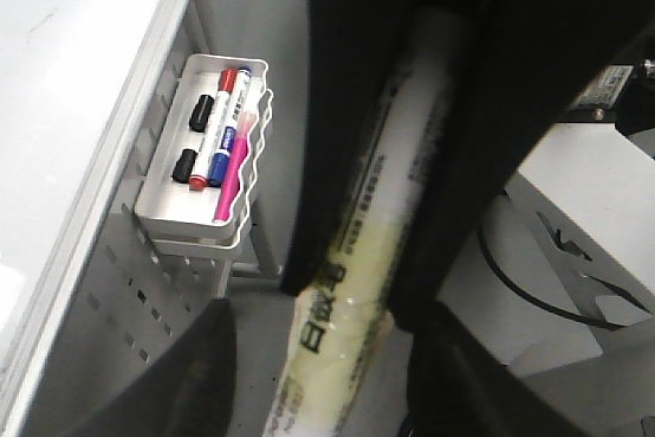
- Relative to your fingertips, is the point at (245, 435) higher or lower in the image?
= lower
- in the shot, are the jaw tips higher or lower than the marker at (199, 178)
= lower
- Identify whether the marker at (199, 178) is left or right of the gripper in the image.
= left
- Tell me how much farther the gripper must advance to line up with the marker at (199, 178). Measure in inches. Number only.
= 15.9
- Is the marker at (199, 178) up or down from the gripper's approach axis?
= down
